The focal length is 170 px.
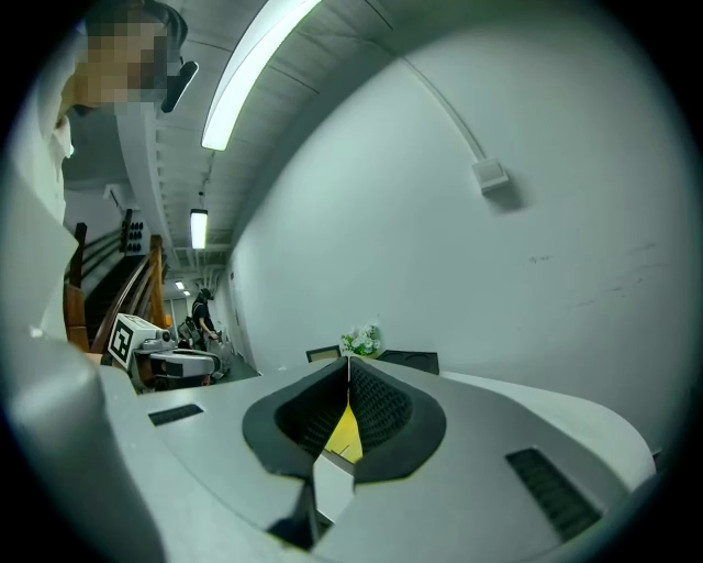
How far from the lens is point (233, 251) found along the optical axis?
2402 mm

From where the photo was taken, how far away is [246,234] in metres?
1.798

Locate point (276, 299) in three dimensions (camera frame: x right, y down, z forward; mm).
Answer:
(-649, 168, 1331)

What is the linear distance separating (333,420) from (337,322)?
0.765 meters

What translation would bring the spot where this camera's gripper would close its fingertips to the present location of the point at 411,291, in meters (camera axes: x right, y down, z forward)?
(0.211, -0.011, 0.456)

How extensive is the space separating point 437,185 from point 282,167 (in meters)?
1.186

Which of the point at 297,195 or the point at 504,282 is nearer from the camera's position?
the point at 504,282

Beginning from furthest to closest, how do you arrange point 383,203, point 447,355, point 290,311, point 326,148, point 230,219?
point 230,219, point 290,311, point 326,148, point 383,203, point 447,355

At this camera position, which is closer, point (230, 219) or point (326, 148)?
point (326, 148)

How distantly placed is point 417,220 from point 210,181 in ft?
6.782

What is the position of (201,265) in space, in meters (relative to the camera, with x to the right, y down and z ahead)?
(-3.212, -0.302, 2.810)

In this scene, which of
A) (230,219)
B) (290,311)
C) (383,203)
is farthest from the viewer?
(230,219)

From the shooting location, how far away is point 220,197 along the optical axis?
157.4 centimetres

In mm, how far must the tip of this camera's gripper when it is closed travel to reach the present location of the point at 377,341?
555

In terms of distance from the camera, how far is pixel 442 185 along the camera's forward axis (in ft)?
1.473

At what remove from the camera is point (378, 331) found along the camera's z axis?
0.671 m

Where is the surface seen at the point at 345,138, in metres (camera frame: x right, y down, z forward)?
(-0.037, -0.702, 0.678)

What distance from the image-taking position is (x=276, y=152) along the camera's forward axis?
117.5cm

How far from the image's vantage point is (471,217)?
40.7cm

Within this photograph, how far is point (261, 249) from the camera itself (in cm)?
145.6

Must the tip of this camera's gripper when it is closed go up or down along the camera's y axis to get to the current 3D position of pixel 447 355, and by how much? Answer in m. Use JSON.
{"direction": "down", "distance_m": 0.202}

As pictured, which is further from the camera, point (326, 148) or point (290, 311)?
point (290, 311)

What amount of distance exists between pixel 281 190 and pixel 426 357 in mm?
1377

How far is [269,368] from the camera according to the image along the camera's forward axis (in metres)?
1.789

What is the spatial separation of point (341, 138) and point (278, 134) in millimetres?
884

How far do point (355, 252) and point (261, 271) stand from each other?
47.06 inches

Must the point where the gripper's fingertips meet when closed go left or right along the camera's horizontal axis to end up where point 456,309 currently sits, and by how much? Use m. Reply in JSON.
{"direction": "right", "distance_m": 0.328}
